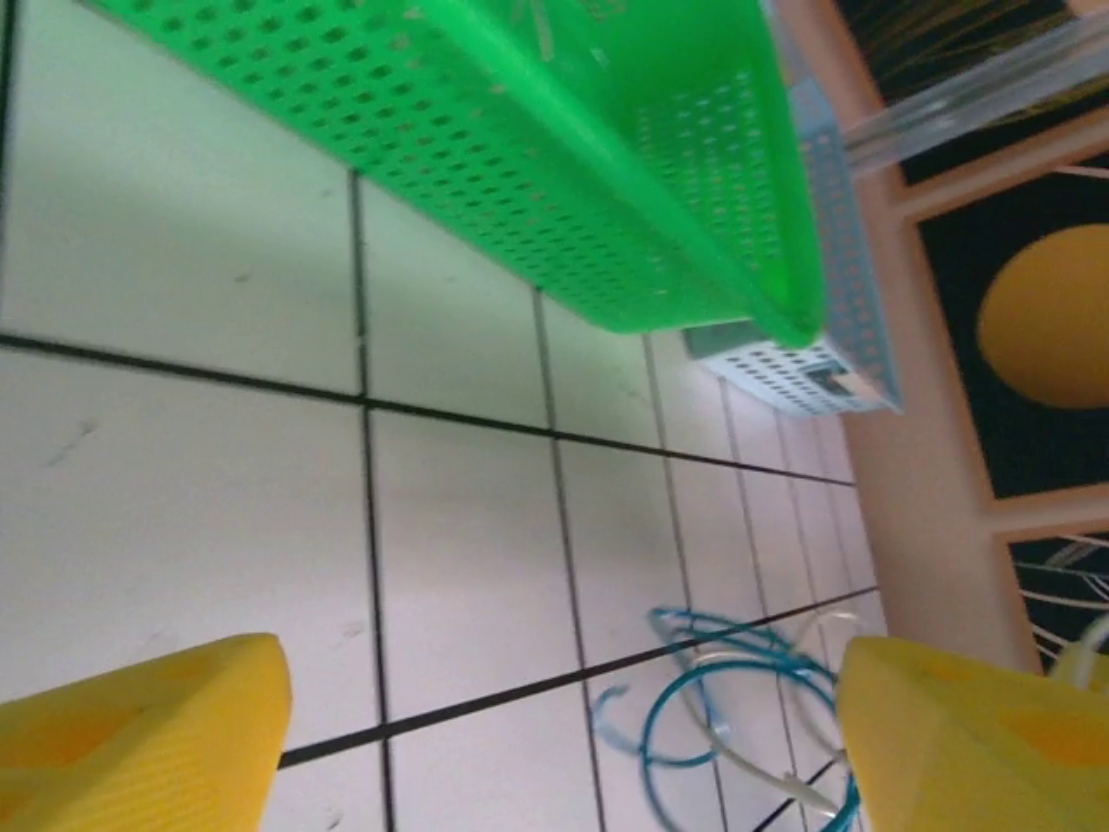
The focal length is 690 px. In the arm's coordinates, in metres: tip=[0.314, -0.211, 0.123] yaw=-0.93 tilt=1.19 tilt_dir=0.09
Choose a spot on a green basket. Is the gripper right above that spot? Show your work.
Green basket: at (607, 143)
Going straight down, the gripper lands at: (166, 698)
Gap right in the image ≈ 0.033 m
Gap up in the image ≈ 0.134 m
Image right, in the arm's axes = (cos(yaw), sin(yaw)) = (cos(-0.93), sin(-0.93)) = (0.598, -0.802)
Image up, in the arm's axes = (-sin(yaw), cos(yaw)) = (0.802, 0.598)
Move = gap right * image right + gap up * image up = 0.033 * (0.598, -0.802) + 0.134 * (0.802, 0.598) = (0.127, 0.054) m
Target = tip + move = (0.314, -0.211) + (0.127, 0.054) = (0.441, -0.157) m
Distance to move = sqrt(0.127^2 + 0.054^2) = 0.138 m
Lined up (within 0.02 m)? 0.138 >= 0.02, so no
